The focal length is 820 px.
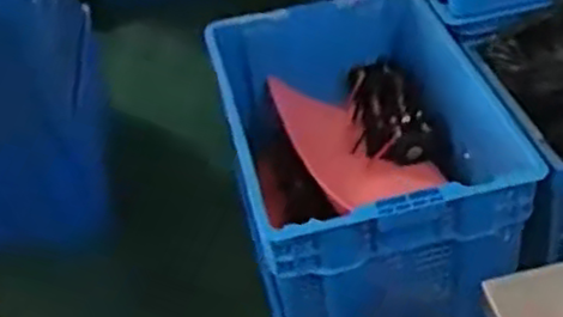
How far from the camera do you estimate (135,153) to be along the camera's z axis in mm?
1776

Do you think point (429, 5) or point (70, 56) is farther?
point (70, 56)

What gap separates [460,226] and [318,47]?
51.3 centimetres

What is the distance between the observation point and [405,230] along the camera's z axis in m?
1.11

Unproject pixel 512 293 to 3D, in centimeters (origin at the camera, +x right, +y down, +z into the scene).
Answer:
(20.3, 12.0, 70.3)

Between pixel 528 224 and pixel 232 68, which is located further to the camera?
pixel 232 68

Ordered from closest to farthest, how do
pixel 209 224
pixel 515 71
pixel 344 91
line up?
1. pixel 515 71
2. pixel 344 91
3. pixel 209 224

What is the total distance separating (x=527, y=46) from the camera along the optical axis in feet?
4.35

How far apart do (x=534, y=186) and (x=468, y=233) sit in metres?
0.12

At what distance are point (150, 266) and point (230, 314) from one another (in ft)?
1.29

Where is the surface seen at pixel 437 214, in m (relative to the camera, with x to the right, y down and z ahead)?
(0.215, 0.078, 1.108)

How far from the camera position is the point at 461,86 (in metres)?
1.36

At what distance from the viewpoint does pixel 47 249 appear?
186.2 cm

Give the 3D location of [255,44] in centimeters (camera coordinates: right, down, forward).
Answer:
(-4.3, -19.7, 143.1)

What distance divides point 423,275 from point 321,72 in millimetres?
487

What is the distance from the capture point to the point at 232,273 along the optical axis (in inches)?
57.08

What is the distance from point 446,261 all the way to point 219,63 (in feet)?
1.63

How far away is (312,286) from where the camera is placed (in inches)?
45.28

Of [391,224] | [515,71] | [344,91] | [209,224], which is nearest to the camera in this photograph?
[391,224]

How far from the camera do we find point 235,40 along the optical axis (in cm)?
138.9

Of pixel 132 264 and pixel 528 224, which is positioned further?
pixel 132 264

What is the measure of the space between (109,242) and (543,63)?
3.339 feet

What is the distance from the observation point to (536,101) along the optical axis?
132.9 centimetres
